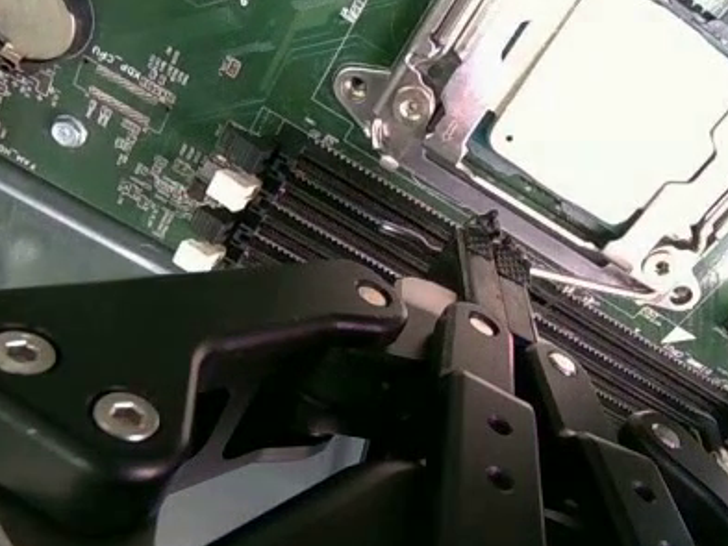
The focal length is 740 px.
Prompt: What's the depth of point <10, 200> in this frame?
Response: 18.3 centimetres

Prompt: Which one is less deep in the scene, the cover near <456, 19> or the green board near <167, 97>?
Response: The cover

Prompt: Is point <256, 245> further back in the scene than point <319, 306>?
Response: Yes

Prompt: From the camera, how far is the thin metal rod near <586, 284>?
Response: 17.9 centimetres

Prompt: The socket near <362, 84> is how far from the camera?
Response: 16.7 centimetres

Prompt: In this picture, how far from the camera is point <471, 71>?
Response: 15.2 centimetres

Prompt: For my depth test, please say which of point <647, 19> and point <271, 237> is the farther object.
Response: Point <271, 237>

